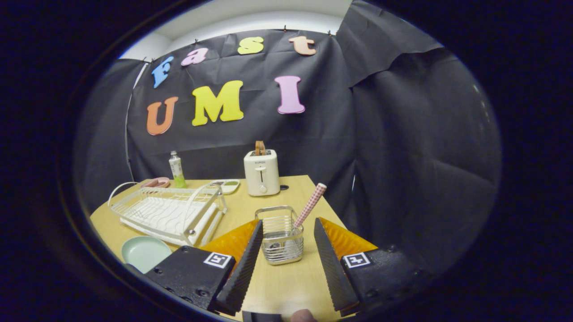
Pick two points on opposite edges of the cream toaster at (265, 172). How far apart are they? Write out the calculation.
Physical size ≈ 12.1 cm
Edges: (245, 174), (278, 171)
Size in pixels = sqrt((278 - 245)^2 + (174 - 171)^2) = 33 px
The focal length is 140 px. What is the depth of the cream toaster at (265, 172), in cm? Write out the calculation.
Depth = focal length * physical size / size in pixels = 140 * 12.1 / 33 = 51.3 cm
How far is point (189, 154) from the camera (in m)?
0.741
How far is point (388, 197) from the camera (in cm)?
55.0
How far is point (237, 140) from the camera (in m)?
0.781
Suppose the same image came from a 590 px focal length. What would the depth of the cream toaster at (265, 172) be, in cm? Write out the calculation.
Depth = focal length * physical size / size in pixels = 590 * 12.1 / 33 = 216.3 cm
